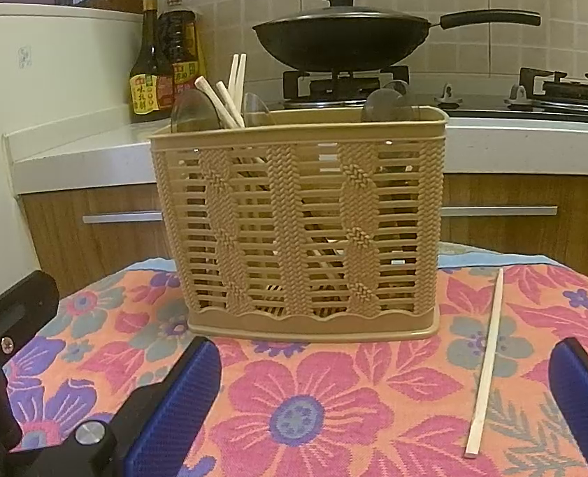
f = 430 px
Question: Compared with the point at 184,142, is the point at 31,210 farther from the camera? Return a boolean.
Answer: True

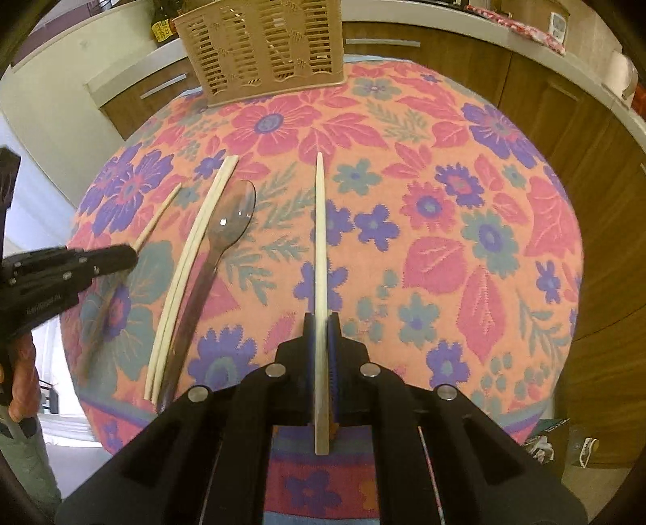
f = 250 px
Question: Compared with the point at 417,77, is the point at 374,238 farther from the camera? Return a boolean.
Answer: False

